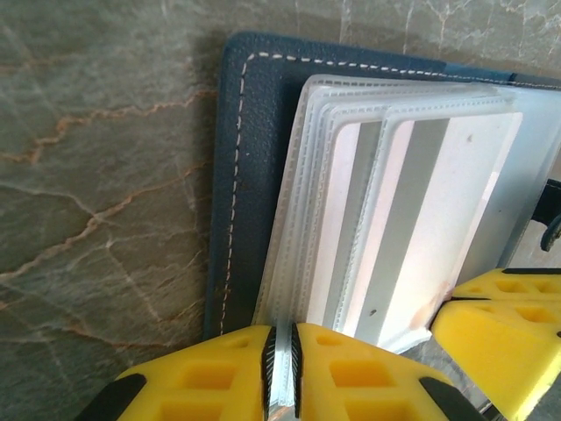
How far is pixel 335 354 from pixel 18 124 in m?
0.068

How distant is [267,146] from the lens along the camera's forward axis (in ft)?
0.226

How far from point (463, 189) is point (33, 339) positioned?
113 millimetres

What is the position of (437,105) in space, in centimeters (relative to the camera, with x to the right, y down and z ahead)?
(3.9, -2.5, 8.2)

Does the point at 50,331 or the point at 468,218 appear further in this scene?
the point at 468,218

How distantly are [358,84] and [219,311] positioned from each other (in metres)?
0.059

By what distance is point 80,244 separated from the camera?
5.8cm

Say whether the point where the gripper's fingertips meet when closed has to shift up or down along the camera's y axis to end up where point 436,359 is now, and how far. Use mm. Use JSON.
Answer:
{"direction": "down", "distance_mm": 52}

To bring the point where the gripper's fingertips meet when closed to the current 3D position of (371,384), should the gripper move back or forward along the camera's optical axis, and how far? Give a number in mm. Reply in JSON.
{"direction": "back", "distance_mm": 24}

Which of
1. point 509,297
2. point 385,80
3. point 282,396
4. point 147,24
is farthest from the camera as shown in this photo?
point 509,297

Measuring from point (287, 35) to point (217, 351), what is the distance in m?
0.065

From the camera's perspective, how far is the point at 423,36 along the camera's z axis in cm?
8.6

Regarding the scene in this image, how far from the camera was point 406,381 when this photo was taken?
61 mm

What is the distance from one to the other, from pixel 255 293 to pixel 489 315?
8.7 cm

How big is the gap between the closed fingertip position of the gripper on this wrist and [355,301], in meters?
0.023

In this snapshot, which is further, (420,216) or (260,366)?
(420,216)

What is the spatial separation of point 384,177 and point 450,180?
0.097 feet

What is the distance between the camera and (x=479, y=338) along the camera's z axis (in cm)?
11.9

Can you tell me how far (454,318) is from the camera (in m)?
0.126

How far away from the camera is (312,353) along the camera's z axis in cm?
7.2

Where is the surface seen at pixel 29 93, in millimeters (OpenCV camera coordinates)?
(-33, -16, 46)

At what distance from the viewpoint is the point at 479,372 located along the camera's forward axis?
120 mm

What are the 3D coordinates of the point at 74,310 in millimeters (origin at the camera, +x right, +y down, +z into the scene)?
(-37, 18, 62)

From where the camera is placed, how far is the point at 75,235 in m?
0.057

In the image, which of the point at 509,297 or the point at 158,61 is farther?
the point at 509,297

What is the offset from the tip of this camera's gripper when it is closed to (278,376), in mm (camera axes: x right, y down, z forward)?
(-1, 12, 3)

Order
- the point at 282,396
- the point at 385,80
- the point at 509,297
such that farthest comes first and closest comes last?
the point at 509,297, the point at 282,396, the point at 385,80
